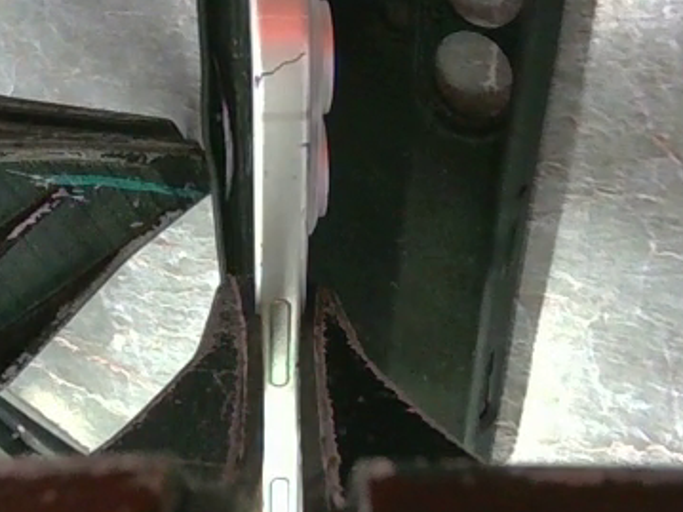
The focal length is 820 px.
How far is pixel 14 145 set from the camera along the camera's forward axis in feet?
0.55

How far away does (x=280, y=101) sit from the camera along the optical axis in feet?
0.34

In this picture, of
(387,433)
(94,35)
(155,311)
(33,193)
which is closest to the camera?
(387,433)

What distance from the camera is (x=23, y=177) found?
173 millimetres

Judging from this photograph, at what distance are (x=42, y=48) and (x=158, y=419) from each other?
174 millimetres

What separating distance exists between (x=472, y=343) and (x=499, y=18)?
0.07 metres

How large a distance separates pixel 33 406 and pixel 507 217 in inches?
11.12

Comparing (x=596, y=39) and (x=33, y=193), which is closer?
(x=596, y=39)

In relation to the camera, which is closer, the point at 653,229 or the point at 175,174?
the point at 653,229

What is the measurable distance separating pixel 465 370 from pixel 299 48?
0.11 metres

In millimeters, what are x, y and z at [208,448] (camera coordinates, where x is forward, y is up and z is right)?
(80, -18, -13)

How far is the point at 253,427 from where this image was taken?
8.7cm

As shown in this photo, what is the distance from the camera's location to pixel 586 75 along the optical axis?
14.0 cm

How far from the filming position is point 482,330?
180mm

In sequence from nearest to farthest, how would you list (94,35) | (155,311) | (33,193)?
(33,193) < (94,35) < (155,311)

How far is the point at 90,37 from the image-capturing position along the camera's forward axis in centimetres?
21.3

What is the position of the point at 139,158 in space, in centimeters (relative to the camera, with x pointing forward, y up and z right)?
(18.6, 2.3, -4.7)

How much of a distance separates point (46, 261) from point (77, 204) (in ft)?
0.05

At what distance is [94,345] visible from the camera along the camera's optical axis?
0.30 meters

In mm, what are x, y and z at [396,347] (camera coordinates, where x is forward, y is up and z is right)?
(198, -21, 13)

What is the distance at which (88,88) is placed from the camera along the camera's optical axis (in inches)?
8.86

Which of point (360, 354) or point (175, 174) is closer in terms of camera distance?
point (360, 354)

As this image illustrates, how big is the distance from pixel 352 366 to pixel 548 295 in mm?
76
